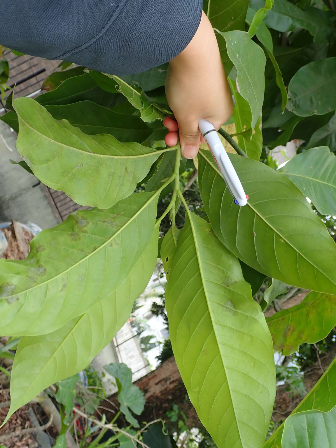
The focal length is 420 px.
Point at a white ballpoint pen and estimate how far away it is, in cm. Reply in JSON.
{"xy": [222, 162], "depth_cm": 42.1}
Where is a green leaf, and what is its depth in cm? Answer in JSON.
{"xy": [80, 157], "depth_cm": 38.3}
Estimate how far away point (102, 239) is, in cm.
42.3
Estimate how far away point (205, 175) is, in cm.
49.5
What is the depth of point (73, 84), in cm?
49.5
